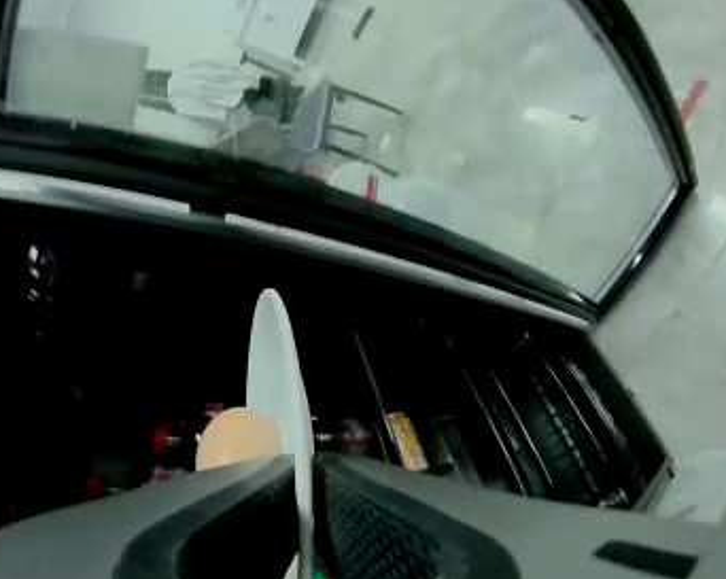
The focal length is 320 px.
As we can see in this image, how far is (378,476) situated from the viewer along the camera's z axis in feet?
0.300

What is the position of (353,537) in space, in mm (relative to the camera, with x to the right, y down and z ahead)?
(0, 76, 83)

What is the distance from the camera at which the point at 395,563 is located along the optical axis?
0.069 m

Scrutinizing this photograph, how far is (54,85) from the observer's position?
0.154m

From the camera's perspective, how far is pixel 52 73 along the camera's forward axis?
14.8cm

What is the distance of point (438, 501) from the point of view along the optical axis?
0.075 meters

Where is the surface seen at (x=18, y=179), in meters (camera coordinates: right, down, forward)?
(-0.265, -0.092, 0.159)

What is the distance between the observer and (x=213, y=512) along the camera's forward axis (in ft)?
0.209

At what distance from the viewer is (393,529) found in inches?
2.84

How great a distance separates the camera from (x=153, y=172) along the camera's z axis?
21.5cm

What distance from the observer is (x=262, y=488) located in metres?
0.080

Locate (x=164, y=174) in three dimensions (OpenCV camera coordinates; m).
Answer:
(-0.156, -0.095, 0.220)

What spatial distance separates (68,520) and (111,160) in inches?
10.08

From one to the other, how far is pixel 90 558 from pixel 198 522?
27mm

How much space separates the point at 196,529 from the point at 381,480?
0.054 meters
